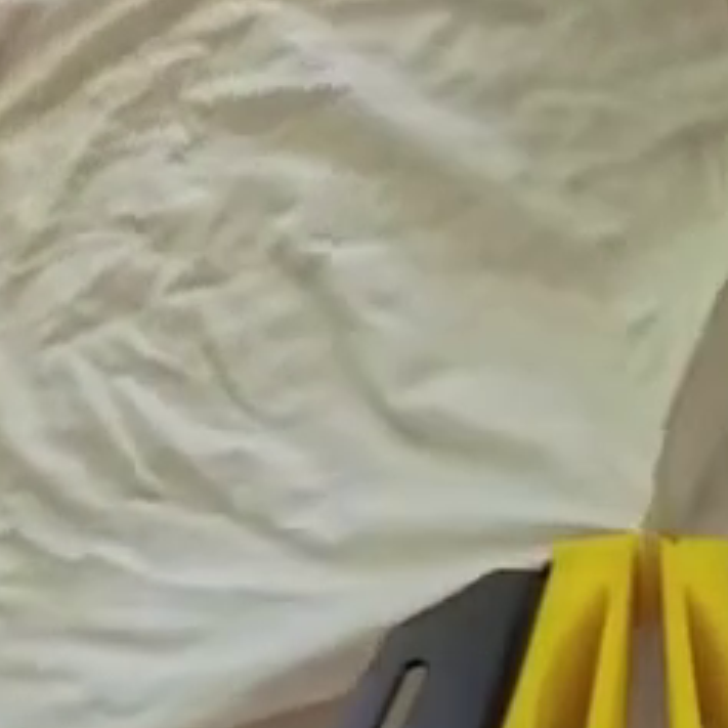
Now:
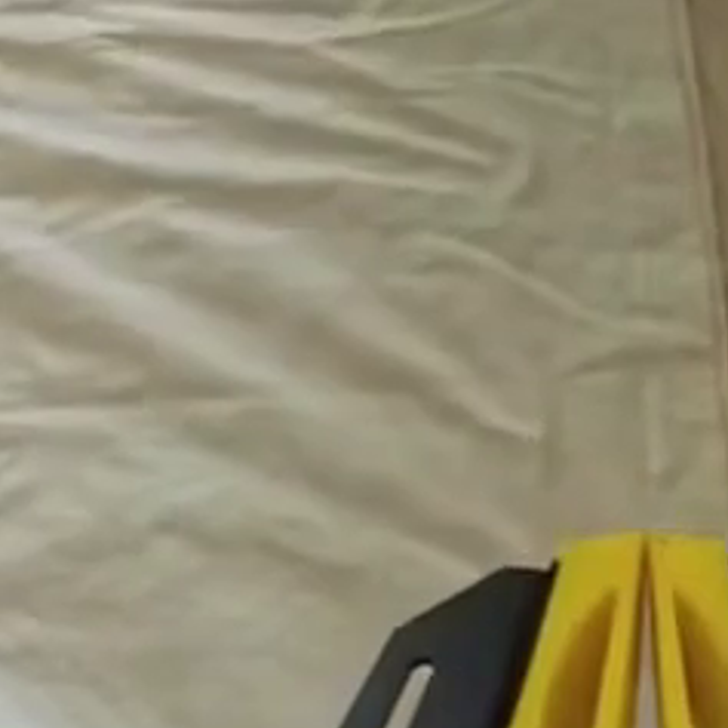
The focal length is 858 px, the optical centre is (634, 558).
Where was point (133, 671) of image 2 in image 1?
[391, 438]
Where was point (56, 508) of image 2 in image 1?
[323, 343]
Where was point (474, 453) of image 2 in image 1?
[623, 240]
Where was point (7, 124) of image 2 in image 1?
[235, 101]
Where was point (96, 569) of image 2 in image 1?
[358, 376]
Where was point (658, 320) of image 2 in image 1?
out of view
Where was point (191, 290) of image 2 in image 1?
[400, 178]
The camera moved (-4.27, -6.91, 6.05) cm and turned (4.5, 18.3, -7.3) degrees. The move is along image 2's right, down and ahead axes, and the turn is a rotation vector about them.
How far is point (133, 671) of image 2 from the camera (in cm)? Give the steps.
Match in image 1: (391, 438)
Lens distortion: too large to triangulate
Depth ≈ 20.9 cm
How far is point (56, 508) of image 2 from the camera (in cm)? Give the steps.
Match in image 1: (323, 343)
Lens distortion: too large to triangulate
Depth ≈ 21.9 cm
